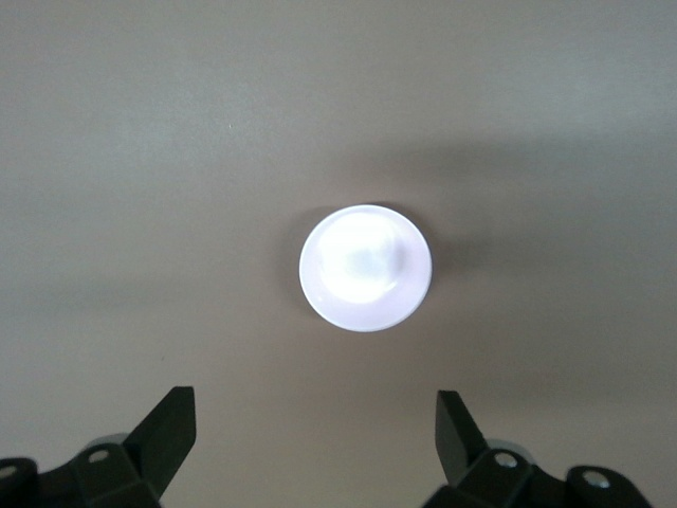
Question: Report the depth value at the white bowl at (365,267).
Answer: about 16.1 in

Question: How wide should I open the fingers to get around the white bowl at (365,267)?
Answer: about 4.7 in

